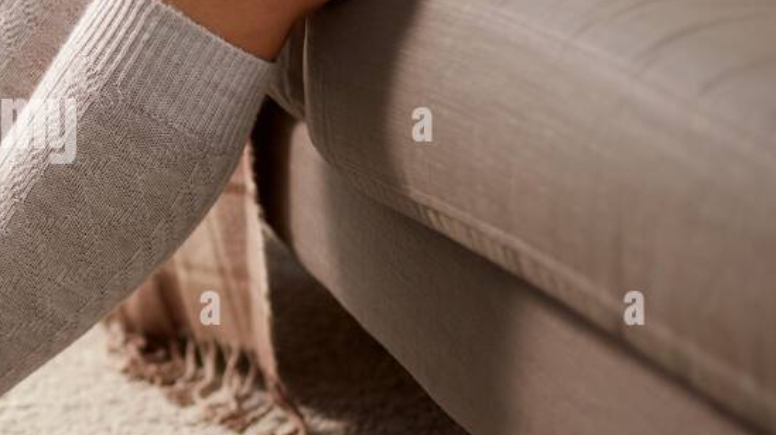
Between the sock ribbed cuff at (171, 61) and pixel (414, 62), the distance is 0.14 metres.
Of pixel (724, 311) and the plaid throw blanket at (232, 239), the one with the larger depth is the plaid throw blanket at (232, 239).
The vector from the plaid throw blanket at (232, 239) to pixel (724, 311) has a length of 0.64 metres.
From the viewpoint of this photo, the sock ribbed cuff at (171, 61) is 1.57 metres away.
